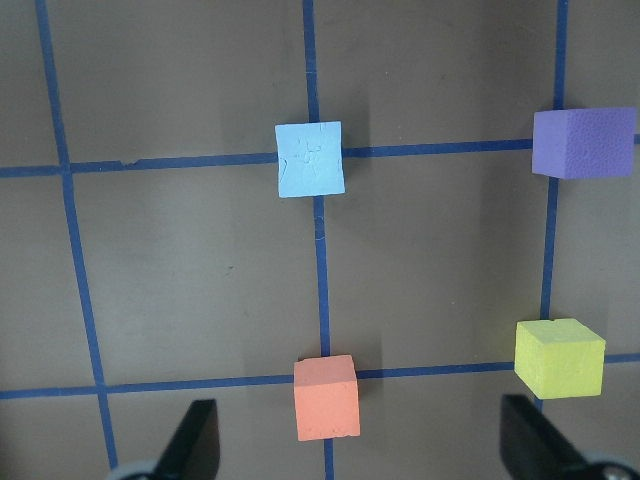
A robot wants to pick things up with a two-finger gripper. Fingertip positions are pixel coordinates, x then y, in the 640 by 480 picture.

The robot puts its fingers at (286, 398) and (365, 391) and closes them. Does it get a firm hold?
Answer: Yes

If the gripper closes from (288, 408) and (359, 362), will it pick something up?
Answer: Yes

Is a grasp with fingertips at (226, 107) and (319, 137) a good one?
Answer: No

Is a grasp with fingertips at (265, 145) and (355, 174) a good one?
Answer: Yes

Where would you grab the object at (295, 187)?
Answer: [[267, 160], [351, 156]]

